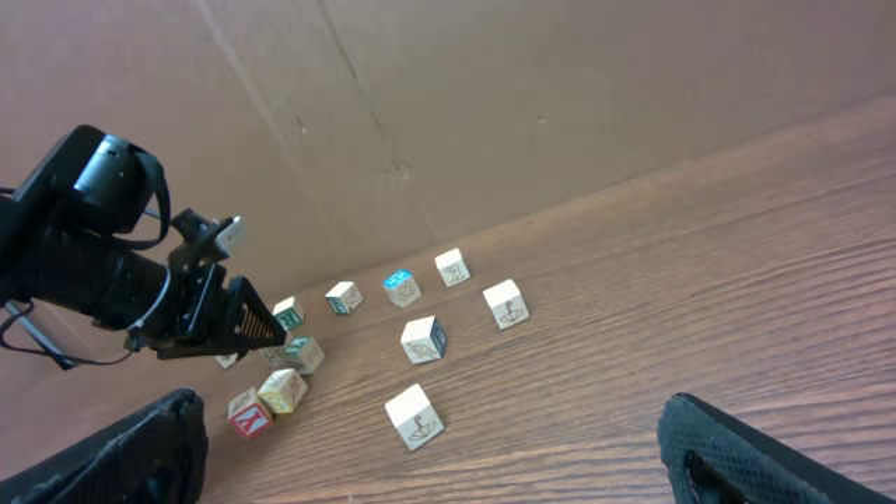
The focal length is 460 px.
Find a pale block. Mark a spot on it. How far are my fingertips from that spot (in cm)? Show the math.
Where the fingertips would meet: at (442, 417), depth: about 9.5 cm
Pale block: at (415, 420), depth: about 33.2 cm
Forward = object depth - fingertip depth = 33.2 - 9.5 = 23.7 cm
Right of the fingertips: about -2.1 cm
Down from the fingertips: about 9.0 cm
Total distance = sqrt(forward^2 + right^2 + down^2) = sqrt(23.7^2 + (-2.1)^2 + 9.0^2) = 25.4 cm
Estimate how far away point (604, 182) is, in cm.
58.4
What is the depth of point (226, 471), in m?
0.413
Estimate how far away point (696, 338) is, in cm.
32.0
